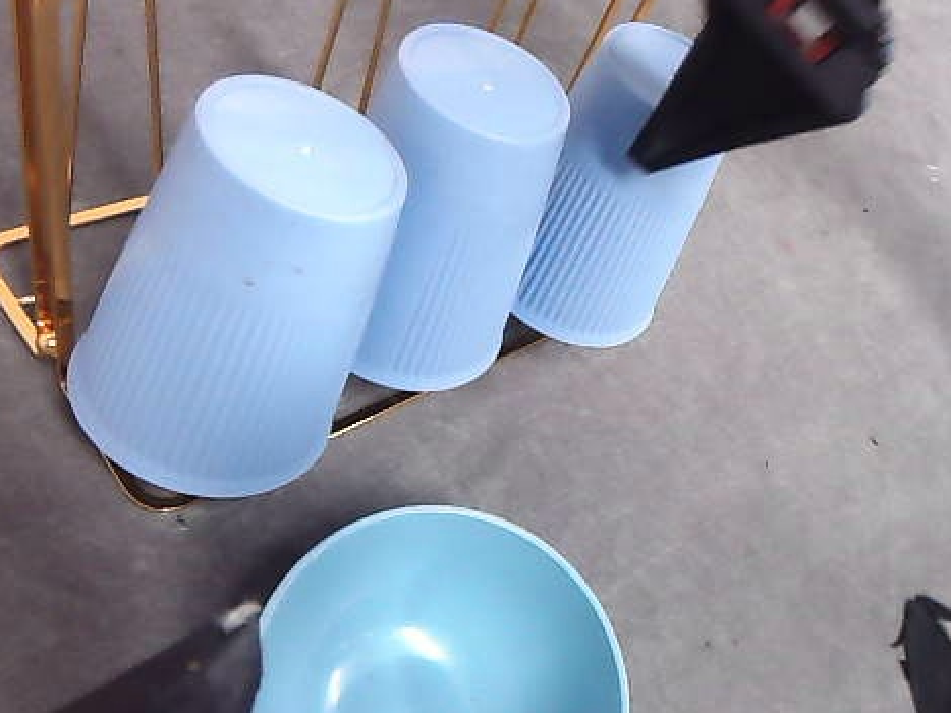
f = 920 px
the cup at (216,347) camera distance (meters) = 0.25
length of the cup at (216,347) (meters) = 0.13
